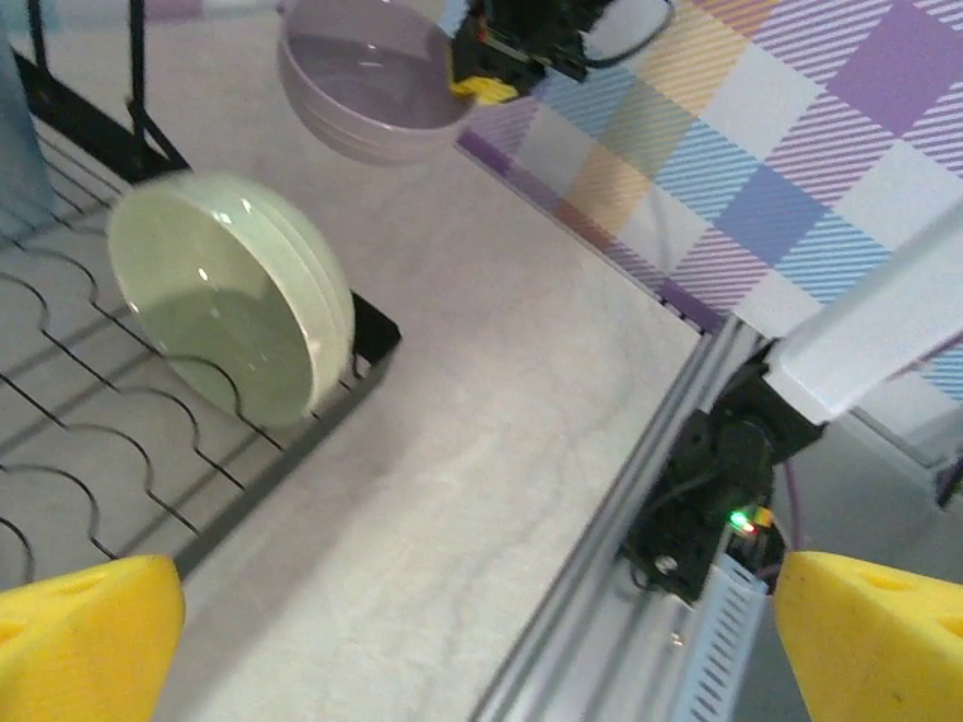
| breadth of the pale green bowl | 14 cm |
| sensor-to-pale green bowl distance | 41 cm |
